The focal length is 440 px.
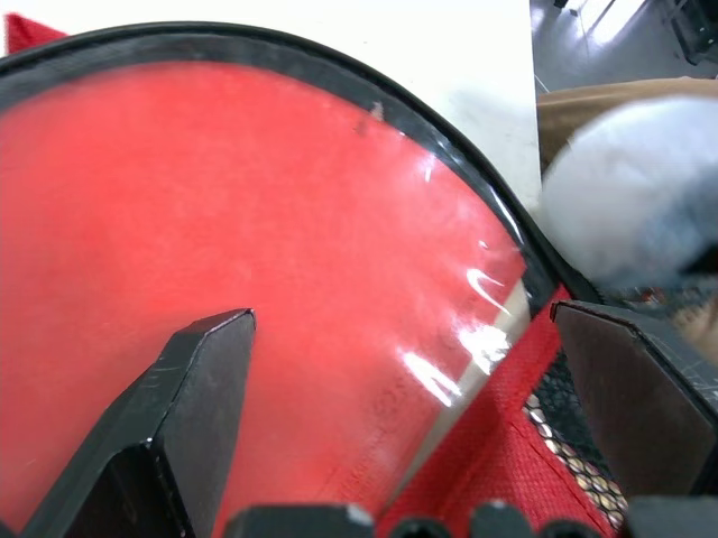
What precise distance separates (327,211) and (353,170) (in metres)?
0.019

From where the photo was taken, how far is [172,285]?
112mm

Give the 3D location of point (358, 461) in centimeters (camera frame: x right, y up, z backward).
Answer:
(0.0, -4.9, -11.1)

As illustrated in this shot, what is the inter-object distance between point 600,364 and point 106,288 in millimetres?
112

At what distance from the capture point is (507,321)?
13.8cm

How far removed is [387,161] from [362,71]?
39 millimetres

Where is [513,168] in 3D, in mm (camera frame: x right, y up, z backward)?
(70, 46, -201)

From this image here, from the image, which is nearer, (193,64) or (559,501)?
(559,501)

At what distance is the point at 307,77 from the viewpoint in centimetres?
15.6

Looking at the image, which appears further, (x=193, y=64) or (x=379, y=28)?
(x=379, y=28)

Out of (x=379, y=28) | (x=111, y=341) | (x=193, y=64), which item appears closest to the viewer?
(x=111, y=341)

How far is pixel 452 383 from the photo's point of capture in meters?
0.127

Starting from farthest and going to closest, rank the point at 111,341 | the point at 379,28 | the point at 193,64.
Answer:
the point at 379,28 > the point at 193,64 > the point at 111,341

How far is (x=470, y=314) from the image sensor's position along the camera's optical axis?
5.33 inches

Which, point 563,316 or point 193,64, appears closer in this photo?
point 563,316

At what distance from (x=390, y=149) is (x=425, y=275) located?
4.8 centimetres

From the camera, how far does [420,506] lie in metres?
0.107

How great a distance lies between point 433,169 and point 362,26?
0.108 m

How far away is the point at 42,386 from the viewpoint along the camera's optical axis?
9.8 cm

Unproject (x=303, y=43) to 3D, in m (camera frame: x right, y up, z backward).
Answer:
(-0.020, 0.081, -0.157)

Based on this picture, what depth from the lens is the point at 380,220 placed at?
14.1cm

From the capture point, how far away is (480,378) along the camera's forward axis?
0.426 ft

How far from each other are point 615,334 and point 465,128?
0.146 meters
